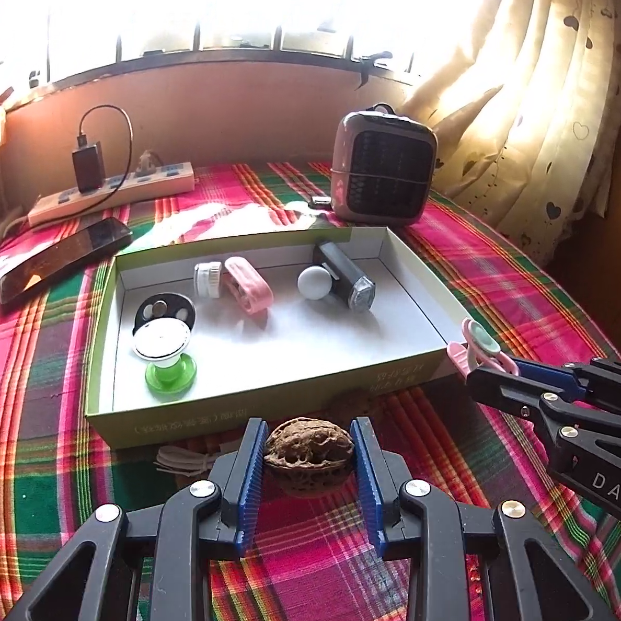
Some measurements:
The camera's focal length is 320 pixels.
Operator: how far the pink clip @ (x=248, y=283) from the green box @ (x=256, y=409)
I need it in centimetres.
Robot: about 10.0 centimetres
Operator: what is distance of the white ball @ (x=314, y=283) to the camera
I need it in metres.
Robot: about 0.240 metres
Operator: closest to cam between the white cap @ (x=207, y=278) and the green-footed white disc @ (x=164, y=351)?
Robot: the green-footed white disc
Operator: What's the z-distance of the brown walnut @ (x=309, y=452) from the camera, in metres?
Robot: about 0.101 metres
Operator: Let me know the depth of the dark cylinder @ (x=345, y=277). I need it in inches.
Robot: about 9.3 inches
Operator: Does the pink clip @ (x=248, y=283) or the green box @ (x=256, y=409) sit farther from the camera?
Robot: the pink clip
